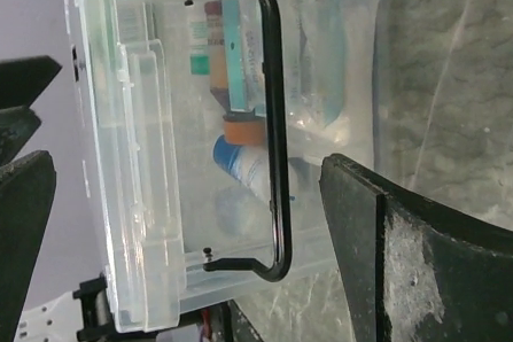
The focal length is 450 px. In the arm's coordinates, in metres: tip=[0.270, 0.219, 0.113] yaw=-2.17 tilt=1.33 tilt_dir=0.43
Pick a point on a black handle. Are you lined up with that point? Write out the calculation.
Black handle: at (273, 272)
Where the gripper would land if lowered vertically: (449, 124)
Offset right in the picture ≈ 0.015 m (as if seen from straight overhead; perspective puts the point's pixel left of the landing spot)
Offset up in the picture ≈ -0.042 m
Picture right, in the arm's axes = (cos(yaw), sin(yaw)) = (cos(-2.17), sin(-2.17)) = (-0.564, -0.826)
Picture up, in the arm's axes = (-sin(yaw), cos(yaw)) = (0.826, -0.564)
Move = offset right × picture right + offset up × picture up = 0.015 × (-0.564, -0.826) + (-0.042) × (0.826, -0.564) = (-0.043, 0.011) m
Target = tip + move = (0.270, 0.219) + (-0.043, 0.011) = (0.227, 0.230) m
Length of the move = √((-0.043)² + 0.011²) = 0.044 m
Lined up (within 0.02 m)? 0.044 ≥ 0.02, so no
